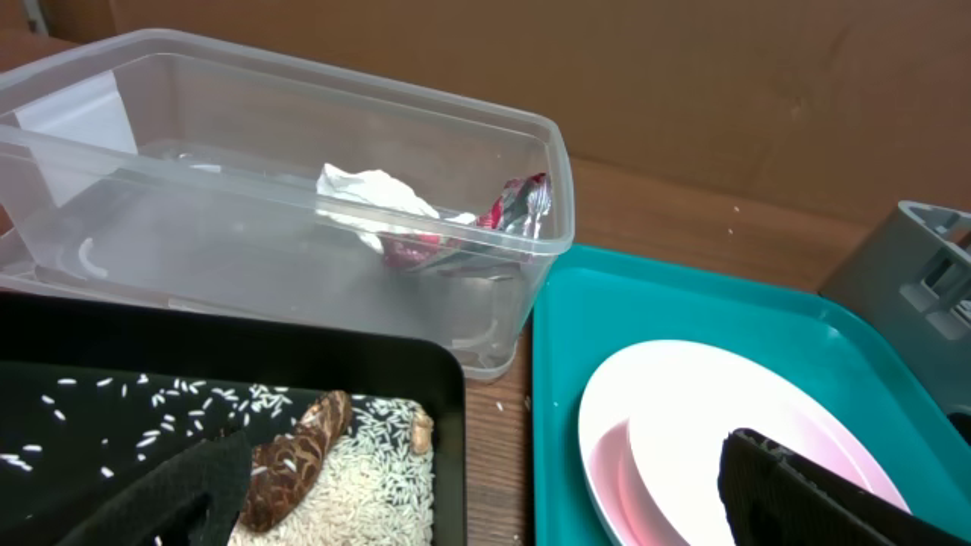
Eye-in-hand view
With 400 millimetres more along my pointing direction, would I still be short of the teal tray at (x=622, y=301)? No
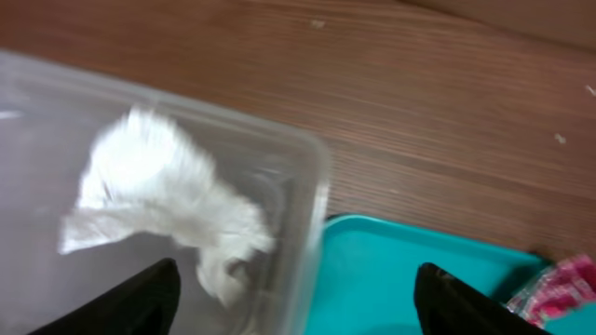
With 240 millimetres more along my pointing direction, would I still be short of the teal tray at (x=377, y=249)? No
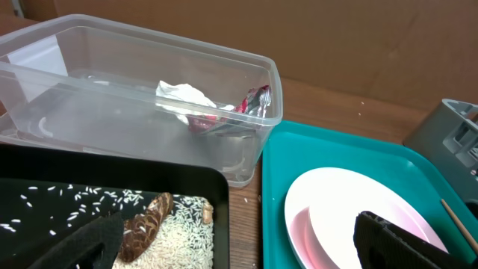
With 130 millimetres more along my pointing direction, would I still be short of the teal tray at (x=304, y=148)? Yes
